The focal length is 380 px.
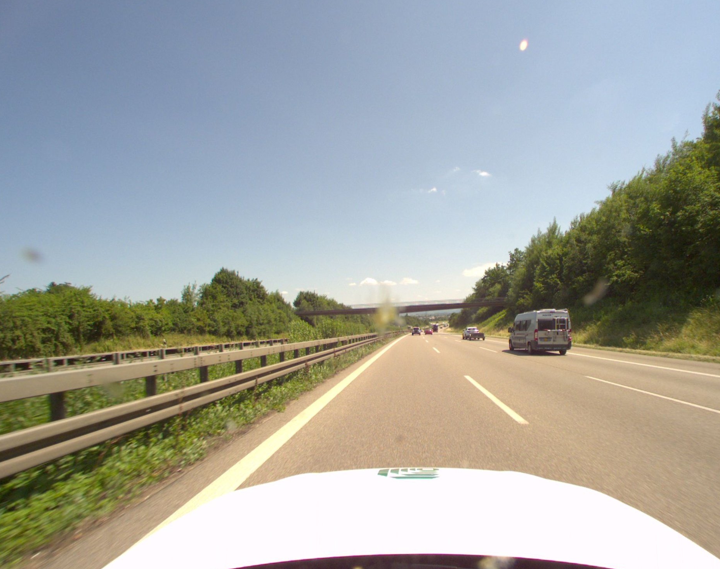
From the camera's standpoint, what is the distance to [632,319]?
28.0 metres

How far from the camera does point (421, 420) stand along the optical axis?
5.84m

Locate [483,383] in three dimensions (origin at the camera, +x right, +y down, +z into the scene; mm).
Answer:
(3310, 2608, 9485)

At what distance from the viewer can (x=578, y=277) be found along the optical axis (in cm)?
4478

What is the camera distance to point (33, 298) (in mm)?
30462

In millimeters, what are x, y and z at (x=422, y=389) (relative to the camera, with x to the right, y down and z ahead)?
(1568, 2544, 8924)

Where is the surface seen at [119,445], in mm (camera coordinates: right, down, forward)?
(-2628, 1782, 4347)

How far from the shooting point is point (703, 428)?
470 cm

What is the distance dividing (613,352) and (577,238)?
41983mm

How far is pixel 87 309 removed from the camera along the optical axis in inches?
1240

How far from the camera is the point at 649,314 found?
85.0 ft

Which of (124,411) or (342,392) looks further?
(342,392)

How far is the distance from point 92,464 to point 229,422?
1.87m

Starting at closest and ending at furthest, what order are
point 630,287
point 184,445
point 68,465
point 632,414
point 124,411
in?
1. point 68,465
2. point 124,411
3. point 184,445
4. point 632,414
5. point 630,287

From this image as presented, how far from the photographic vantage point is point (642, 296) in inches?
1229

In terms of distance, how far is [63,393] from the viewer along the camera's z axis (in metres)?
4.03

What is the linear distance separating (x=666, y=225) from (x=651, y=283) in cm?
998

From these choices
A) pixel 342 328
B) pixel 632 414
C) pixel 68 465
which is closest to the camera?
pixel 68 465

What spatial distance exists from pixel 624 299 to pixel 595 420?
117 feet

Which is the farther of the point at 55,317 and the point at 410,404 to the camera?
the point at 55,317

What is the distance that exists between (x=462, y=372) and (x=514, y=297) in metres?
65.9

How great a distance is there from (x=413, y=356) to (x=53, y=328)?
84.7 feet

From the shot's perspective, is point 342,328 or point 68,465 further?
point 342,328
